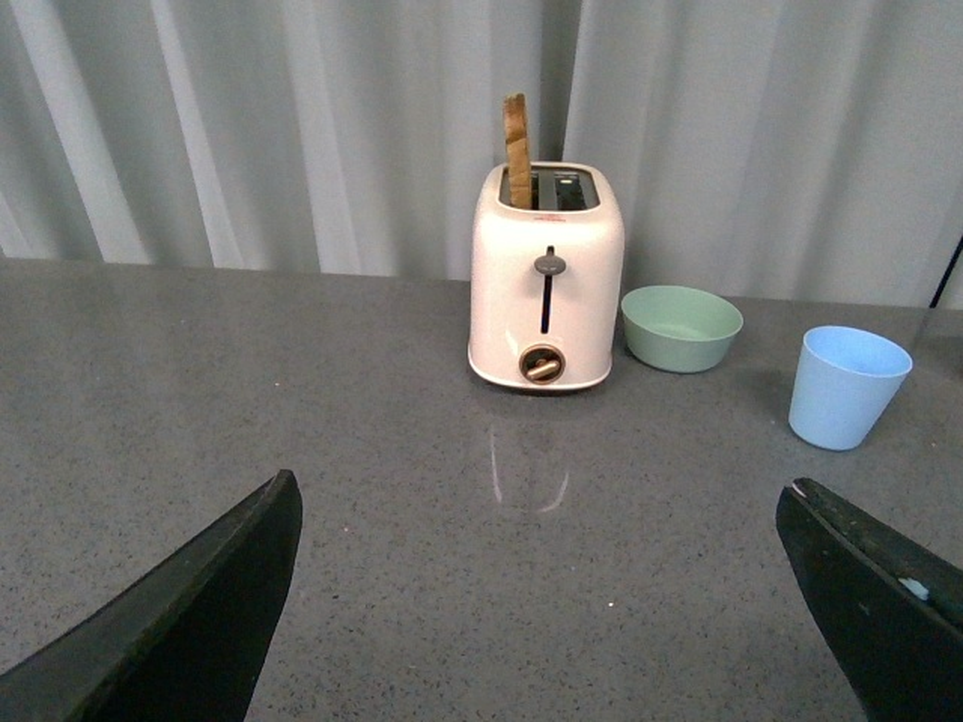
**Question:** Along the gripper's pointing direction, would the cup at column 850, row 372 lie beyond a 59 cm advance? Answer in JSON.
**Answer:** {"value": false}

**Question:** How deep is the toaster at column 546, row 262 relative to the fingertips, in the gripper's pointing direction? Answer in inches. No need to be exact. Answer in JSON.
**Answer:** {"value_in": 14}

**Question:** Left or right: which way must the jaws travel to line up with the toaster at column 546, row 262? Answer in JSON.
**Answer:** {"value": "right"}

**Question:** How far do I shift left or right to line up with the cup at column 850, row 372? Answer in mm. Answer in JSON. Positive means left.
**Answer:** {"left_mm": -272}

